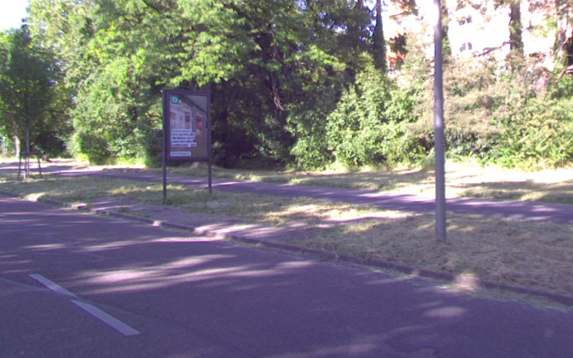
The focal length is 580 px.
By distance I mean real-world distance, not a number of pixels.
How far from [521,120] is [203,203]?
11.9 meters

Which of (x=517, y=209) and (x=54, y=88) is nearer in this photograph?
(x=517, y=209)

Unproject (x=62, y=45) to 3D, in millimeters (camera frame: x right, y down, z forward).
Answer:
(-23235, -13667, 63905)

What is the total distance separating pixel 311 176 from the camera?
23849 mm

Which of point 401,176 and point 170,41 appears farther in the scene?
point 170,41

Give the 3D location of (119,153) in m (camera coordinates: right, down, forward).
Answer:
(-10.46, -1.67, 38.81)

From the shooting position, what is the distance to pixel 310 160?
28119mm

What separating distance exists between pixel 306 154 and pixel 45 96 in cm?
1151

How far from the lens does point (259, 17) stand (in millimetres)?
31140

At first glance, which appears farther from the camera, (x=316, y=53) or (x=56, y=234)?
(x=316, y=53)

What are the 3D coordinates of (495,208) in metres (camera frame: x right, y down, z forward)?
(4.63, 0.66, 12.57)

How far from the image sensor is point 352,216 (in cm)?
1223

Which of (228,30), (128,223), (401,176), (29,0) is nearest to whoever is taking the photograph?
(128,223)

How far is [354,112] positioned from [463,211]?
15.0 meters

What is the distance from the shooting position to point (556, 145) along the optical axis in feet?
64.7

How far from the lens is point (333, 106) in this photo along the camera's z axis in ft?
90.6

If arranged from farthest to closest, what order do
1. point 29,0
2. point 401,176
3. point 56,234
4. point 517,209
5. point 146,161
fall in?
point 29,0 → point 146,161 → point 401,176 → point 517,209 → point 56,234

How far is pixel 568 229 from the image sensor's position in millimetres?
8828

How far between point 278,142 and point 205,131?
12.0 m

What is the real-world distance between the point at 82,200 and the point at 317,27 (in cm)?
1904

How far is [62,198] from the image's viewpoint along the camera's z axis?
18238mm

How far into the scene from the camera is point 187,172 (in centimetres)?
2791

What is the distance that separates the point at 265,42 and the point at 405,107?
9.12 meters
